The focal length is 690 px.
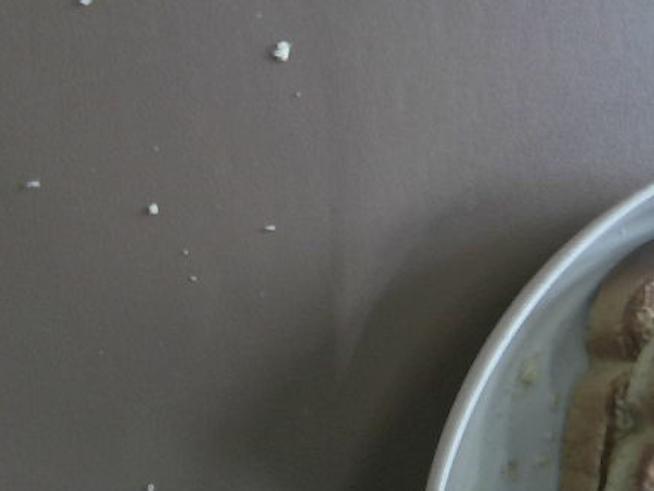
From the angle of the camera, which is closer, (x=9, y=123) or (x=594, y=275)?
(x=9, y=123)

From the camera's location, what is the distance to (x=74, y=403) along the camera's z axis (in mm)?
151

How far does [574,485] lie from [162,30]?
0.139m

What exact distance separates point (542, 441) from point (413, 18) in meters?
0.105

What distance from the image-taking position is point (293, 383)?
0.161 meters

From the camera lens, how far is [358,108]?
0.157m

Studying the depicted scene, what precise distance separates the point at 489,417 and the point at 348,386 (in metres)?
0.034

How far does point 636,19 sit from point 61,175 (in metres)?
0.143

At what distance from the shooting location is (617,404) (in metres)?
0.152

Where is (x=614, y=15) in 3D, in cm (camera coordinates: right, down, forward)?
(7.3, -5.8, 16.8)

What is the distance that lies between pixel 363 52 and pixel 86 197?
6.8 centimetres

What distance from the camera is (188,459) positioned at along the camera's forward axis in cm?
15.8

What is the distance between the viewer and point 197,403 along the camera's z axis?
0.157m

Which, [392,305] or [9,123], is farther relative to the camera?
[392,305]

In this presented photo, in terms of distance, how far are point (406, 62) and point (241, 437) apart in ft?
0.308

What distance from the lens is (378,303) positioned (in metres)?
0.163

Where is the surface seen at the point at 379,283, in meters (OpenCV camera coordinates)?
(0.012, 0.009, 0.163)

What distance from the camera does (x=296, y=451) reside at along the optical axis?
16.3 cm

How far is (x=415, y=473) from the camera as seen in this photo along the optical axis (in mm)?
170

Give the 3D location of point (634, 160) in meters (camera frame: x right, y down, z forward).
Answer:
(0.080, -0.022, 0.175)
